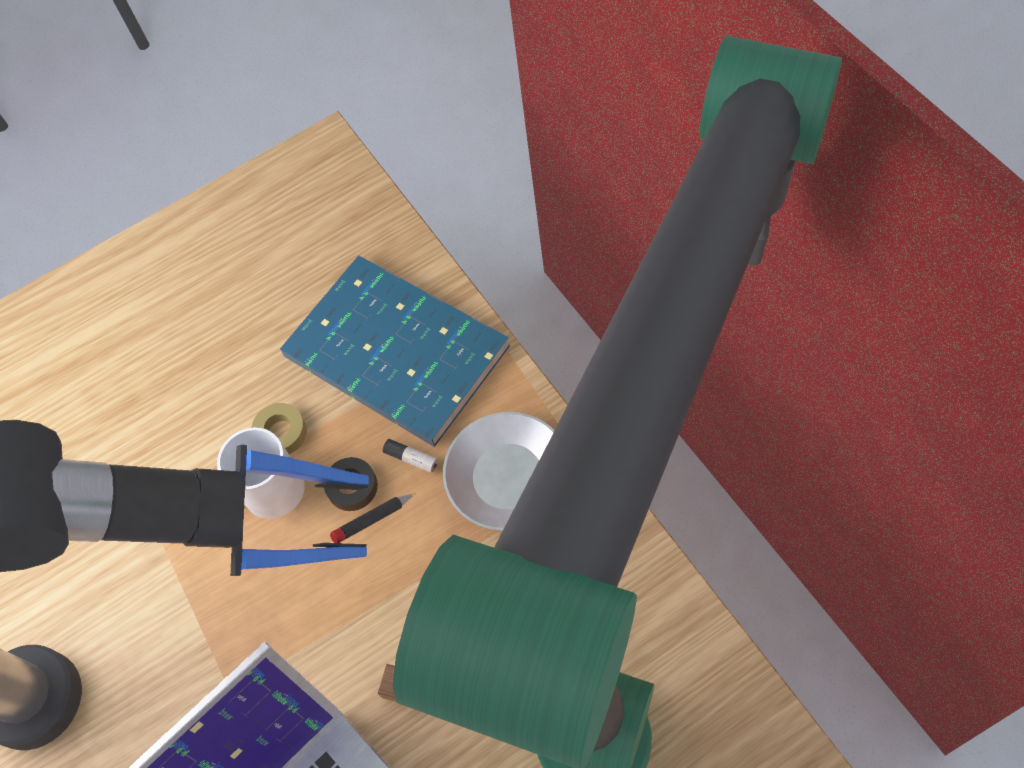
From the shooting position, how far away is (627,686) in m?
0.978

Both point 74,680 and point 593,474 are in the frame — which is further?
point 74,680

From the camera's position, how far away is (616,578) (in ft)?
1.902

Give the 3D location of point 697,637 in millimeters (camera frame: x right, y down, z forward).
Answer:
(197, 270, 1176)

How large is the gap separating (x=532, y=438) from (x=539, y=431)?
1.2cm

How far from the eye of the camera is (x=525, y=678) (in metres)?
0.510

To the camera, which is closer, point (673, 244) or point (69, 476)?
point (673, 244)

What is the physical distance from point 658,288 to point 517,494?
1.960 feet

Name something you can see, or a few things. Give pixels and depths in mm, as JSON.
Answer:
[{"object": "book", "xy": [396, 349], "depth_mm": 1349}]

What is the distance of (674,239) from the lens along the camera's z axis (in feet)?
2.446

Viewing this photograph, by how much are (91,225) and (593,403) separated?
2.060m

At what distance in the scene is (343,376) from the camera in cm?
133.9

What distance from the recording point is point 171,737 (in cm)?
96.6

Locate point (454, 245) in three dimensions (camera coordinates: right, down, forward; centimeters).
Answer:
(-12.0, -28.9, 230.2)

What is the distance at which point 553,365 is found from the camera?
7.052ft

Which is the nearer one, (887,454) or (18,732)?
(18,732)

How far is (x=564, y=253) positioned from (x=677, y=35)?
2.760 ft

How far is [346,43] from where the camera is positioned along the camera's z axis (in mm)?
2595
